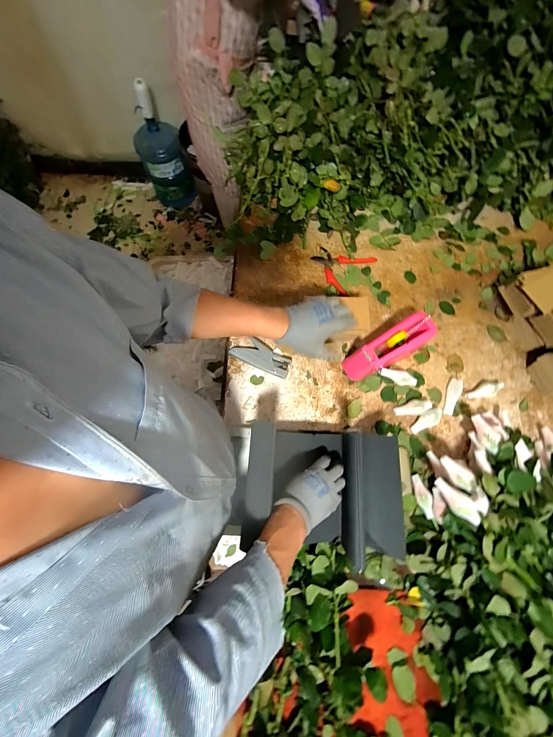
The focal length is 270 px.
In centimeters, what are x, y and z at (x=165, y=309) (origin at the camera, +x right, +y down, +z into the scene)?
(-16.0, -8.5, 38.6)

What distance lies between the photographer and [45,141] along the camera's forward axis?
156.2cm

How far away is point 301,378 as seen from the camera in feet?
2.198

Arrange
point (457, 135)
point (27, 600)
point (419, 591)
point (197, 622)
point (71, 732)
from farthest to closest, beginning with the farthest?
point (457, 135)
point (419, 591)
point (197, 622)
point (71, 732)
point (27, 600)

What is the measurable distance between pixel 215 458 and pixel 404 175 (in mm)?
847

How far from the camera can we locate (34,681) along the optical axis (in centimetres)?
14.5

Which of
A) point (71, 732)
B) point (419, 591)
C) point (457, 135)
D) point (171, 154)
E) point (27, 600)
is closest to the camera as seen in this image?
point (27, 600)

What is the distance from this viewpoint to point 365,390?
665 millimetres

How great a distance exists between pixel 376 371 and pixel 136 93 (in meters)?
1.628

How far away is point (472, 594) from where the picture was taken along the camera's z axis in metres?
0.509

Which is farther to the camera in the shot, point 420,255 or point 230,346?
point 420,255

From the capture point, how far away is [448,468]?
50.8 centimetres

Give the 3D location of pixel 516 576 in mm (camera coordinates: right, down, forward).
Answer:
(410, 355, 457)

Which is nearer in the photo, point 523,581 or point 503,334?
point 523,581

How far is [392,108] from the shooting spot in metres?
0.650

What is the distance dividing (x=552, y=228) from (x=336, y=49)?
2.611 ft

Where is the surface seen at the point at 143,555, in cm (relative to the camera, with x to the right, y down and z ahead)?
(-11.1, 15.8, 22.4)

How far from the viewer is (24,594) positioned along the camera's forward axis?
0.146 m

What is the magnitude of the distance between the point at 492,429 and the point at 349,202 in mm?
676

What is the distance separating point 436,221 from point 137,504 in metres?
0.977

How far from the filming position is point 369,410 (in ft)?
2.140

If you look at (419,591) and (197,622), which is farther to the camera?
(419,591)

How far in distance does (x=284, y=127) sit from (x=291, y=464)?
82.6cm
